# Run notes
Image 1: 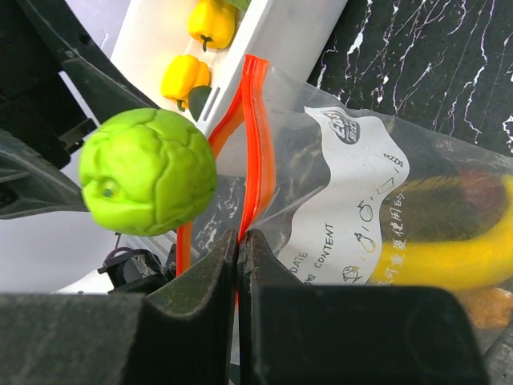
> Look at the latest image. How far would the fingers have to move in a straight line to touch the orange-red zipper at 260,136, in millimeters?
45
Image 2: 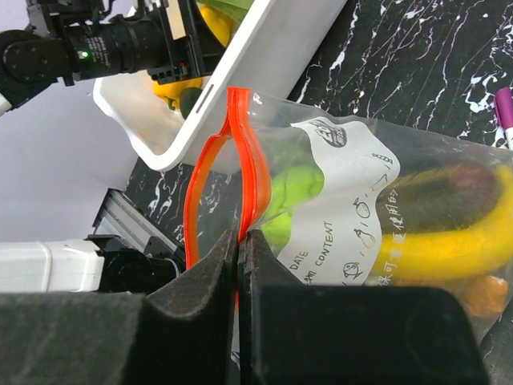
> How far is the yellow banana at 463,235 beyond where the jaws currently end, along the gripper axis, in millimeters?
38
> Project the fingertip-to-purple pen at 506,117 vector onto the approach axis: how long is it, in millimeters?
176
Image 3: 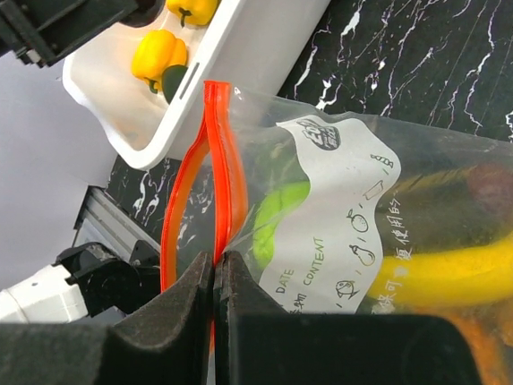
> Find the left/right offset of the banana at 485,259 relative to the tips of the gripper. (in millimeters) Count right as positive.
+156
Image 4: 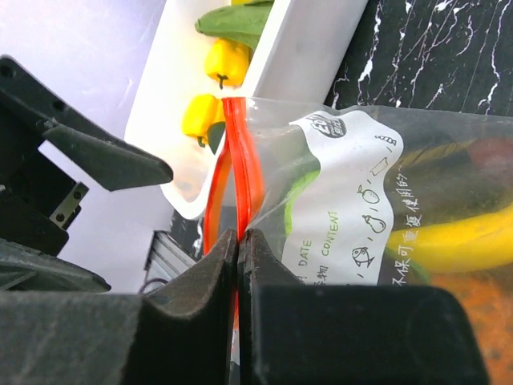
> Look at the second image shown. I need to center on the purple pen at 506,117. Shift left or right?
right
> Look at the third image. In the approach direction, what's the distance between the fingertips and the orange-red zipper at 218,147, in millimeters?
35
